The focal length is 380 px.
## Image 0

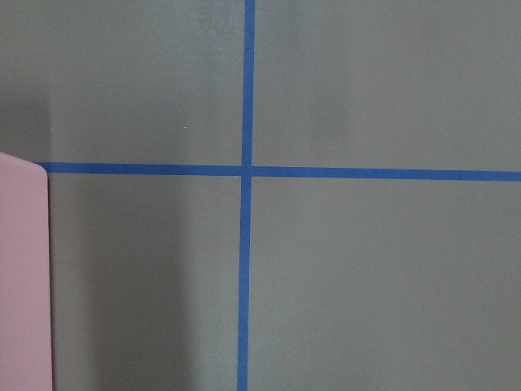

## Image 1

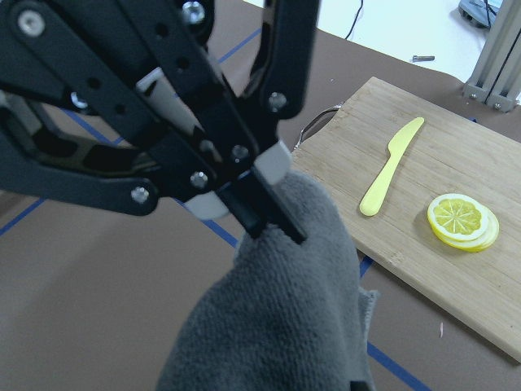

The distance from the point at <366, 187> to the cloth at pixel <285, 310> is 0.334 m.
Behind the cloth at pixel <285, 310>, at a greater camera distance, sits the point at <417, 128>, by 0.347 m.
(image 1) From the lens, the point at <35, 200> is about 0.532 m away.
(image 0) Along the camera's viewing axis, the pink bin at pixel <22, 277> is 0.303 m out.
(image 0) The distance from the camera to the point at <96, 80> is 0.360 m.
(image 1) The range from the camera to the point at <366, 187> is 0.461 m.
